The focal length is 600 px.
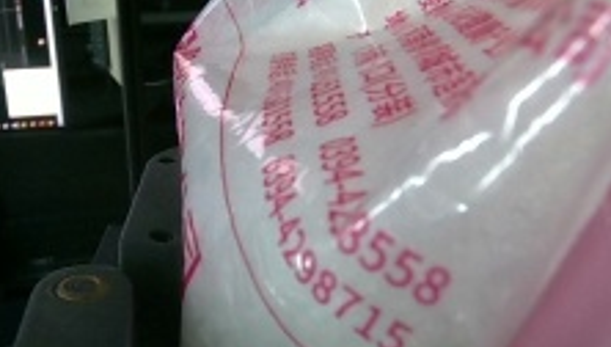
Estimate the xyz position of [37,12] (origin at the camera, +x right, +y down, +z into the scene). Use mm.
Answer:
(-793, -476, 1709)

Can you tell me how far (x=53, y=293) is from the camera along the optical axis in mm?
72

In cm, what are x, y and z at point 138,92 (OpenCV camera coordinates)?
(-35.9, -17.4, 126.1)

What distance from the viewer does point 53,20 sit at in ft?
5.655

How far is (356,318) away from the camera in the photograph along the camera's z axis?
0.065 meters

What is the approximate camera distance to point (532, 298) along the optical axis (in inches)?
2.39

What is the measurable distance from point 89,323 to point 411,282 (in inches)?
1.45

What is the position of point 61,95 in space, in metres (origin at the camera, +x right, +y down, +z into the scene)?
(-0.746, -0.241, 1.773)

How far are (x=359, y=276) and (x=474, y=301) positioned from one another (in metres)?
0.012

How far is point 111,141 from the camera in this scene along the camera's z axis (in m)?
1.978

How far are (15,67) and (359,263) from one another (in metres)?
1.899

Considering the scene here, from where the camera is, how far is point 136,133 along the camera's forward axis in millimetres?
1261

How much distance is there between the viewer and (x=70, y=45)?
1.772 metres

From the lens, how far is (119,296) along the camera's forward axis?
0.073m

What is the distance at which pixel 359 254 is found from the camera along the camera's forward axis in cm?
6.5
